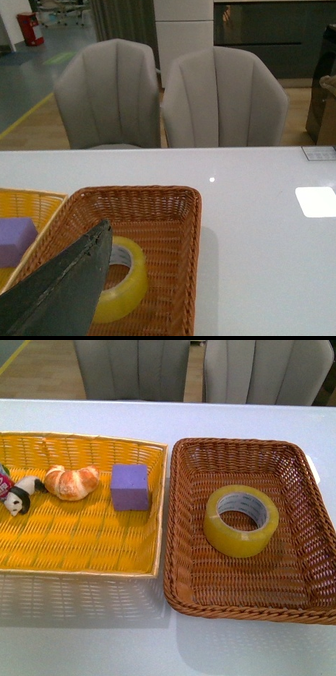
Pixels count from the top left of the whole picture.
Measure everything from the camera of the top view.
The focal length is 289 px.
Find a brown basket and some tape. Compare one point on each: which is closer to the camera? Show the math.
Brown basket: pixel (157, 206), depth ≈ 53.7 cm
Tape: pixel (124, 282), depth ≈ 37.5 cm
Comparison: 37.5 < 53.7
Closer: tape
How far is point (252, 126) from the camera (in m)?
1.107
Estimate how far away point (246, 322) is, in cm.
41.2
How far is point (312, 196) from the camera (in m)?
0.660
